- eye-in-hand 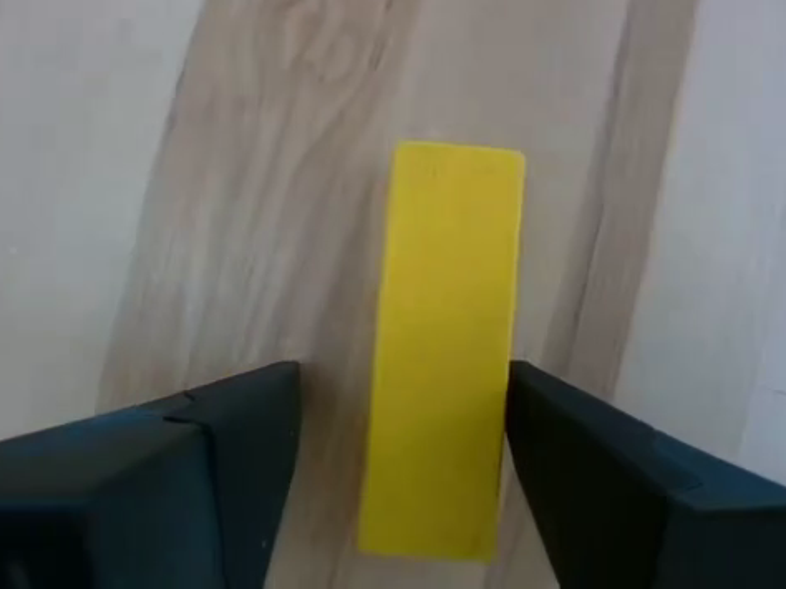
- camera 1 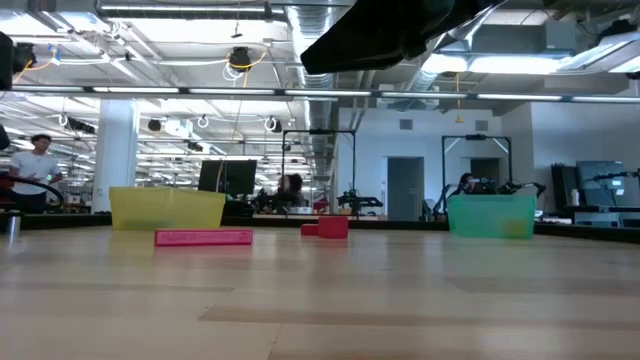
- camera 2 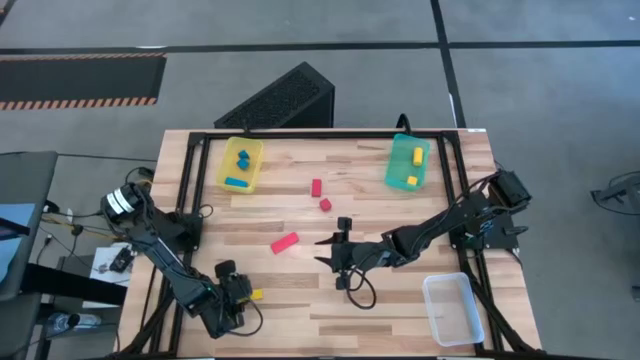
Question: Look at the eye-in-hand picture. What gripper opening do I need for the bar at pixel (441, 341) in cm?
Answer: 2.3 centimeters

